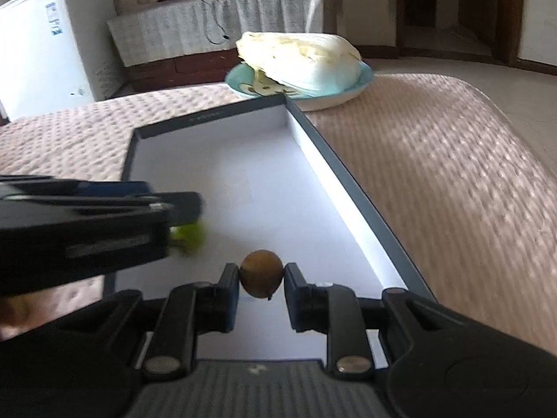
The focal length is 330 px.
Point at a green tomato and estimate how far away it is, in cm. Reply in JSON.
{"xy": [190, 239], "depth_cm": 23.8}
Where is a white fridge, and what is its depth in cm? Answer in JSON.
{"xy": [34, 48], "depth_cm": 144.8}
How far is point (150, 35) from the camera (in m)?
1.639
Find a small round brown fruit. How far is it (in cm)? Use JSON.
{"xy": [261, 279], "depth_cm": 13.2}
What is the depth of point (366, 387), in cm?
4.9
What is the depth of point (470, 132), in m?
0.323
